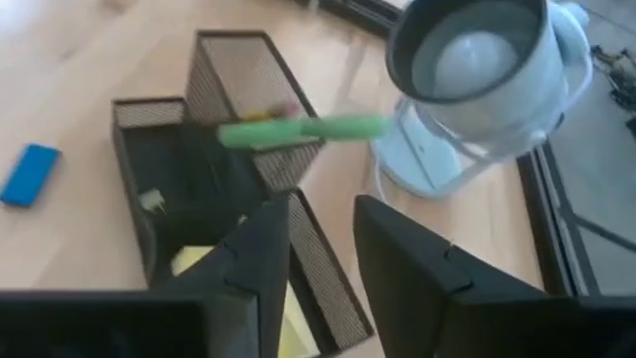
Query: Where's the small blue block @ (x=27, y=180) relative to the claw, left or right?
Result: left
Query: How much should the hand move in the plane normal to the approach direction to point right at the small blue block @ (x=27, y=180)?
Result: left: 7 in; down: 2 in
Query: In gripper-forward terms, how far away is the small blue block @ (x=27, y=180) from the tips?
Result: 5 in
